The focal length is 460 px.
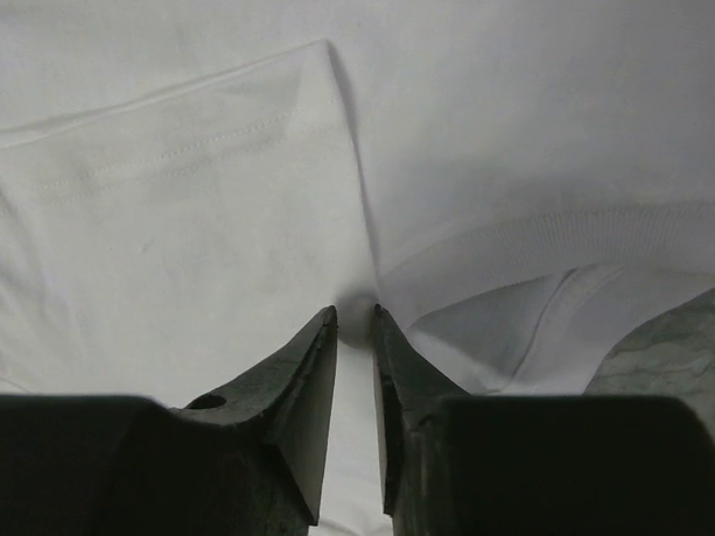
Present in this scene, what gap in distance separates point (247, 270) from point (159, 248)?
3.2 centimetres

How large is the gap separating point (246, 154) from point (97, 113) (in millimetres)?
48

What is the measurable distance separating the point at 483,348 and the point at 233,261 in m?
0.09

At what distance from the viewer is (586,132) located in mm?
119

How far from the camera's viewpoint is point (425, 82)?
121mm

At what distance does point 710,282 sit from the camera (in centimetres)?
13.2

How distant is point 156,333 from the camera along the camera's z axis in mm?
179

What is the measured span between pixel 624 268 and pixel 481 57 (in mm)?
75

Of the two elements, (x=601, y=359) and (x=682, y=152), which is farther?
(x=601, y=359)

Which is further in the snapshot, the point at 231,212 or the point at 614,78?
the point at 231,212

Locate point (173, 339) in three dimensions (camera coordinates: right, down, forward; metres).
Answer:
(-0.071, 0.028, 0.179)

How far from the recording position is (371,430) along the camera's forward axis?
0.18 metres

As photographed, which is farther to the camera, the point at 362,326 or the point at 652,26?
the point at 362,326

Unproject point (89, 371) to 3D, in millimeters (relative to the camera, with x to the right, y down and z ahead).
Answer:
(-113, 43, 194)

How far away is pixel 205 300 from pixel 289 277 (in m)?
0.04

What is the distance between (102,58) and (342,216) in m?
0.08

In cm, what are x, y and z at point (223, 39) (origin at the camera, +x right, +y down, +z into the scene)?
(-3.7, -6.3, 12.5)

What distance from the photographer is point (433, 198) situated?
0.441ft

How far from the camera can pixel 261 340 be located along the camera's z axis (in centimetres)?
17.2

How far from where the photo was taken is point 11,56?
138mm

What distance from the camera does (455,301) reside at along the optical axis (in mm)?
148
